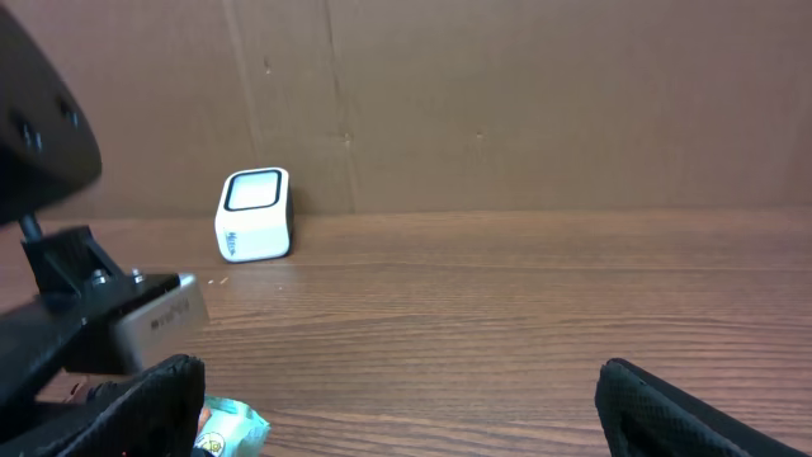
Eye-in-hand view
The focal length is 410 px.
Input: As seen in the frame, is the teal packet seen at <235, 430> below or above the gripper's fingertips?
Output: below
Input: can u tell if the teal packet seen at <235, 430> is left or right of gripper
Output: left
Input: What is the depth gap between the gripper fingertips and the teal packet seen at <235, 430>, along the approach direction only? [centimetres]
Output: 5.5
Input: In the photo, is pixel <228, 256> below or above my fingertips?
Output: above
